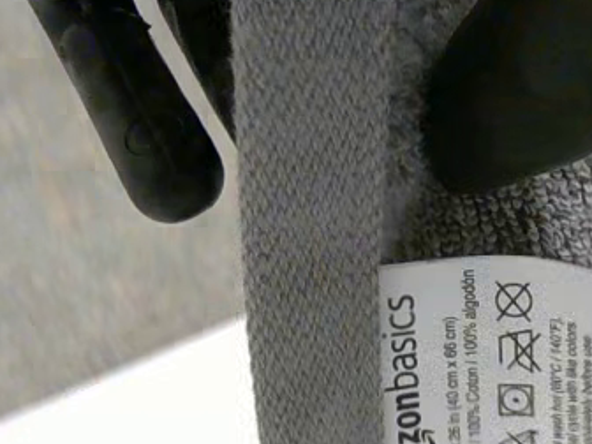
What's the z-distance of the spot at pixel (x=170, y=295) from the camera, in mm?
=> 627 millimeters.
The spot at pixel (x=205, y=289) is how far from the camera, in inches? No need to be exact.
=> 25 inches.
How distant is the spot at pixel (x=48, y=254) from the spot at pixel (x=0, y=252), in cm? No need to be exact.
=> 3 centimeters.
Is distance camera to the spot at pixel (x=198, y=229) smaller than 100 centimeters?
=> Yep.
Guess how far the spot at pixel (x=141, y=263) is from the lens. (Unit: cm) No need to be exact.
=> 62 centimeters.
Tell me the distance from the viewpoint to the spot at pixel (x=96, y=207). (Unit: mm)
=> 599 millimeters.
